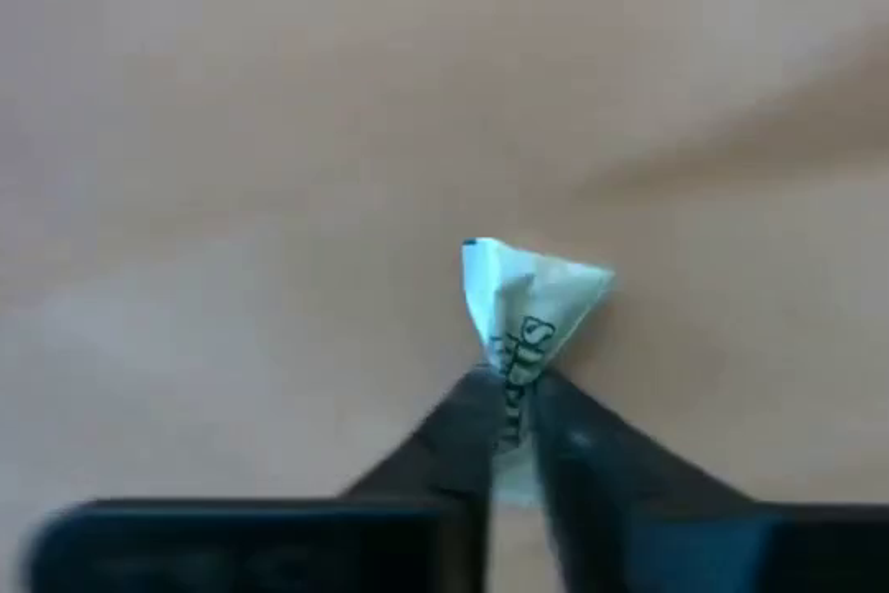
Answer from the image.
The gap from the gripper tips to the crumpled sweetener packet located at (530, 312) is around 2.8cm.
